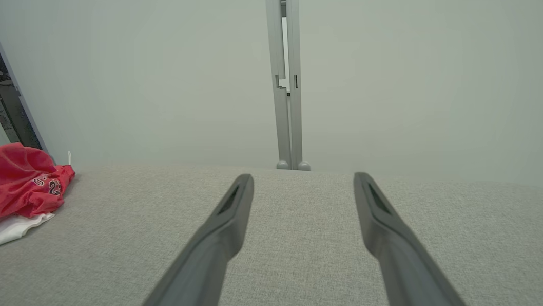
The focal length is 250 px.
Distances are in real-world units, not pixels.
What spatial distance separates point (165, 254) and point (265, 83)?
55.5 centimetres

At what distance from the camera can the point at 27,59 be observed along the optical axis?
3.071 ft

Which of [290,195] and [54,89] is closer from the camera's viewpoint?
[290,195]

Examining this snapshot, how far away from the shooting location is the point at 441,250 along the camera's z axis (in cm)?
26.4

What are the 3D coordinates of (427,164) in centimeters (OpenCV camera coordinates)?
(45.5, 3.3, 70.0)

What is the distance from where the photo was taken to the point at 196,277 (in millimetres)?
66

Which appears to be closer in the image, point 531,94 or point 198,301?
point 198,301

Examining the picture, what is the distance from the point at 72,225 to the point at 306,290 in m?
0.342

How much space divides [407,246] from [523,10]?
0.764 metres

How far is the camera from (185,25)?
29.00 inches

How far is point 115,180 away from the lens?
0.500 metres

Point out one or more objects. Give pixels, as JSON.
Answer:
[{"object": "garment", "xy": [6, 182]}]

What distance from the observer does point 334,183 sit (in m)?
0.426

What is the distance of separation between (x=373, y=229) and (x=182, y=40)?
0.811 metres

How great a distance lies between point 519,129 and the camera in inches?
23.47

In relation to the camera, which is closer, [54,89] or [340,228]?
[340,228]

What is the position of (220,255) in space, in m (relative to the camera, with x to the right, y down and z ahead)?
(-0.015, 0.031, 0.078)

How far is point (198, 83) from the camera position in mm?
798
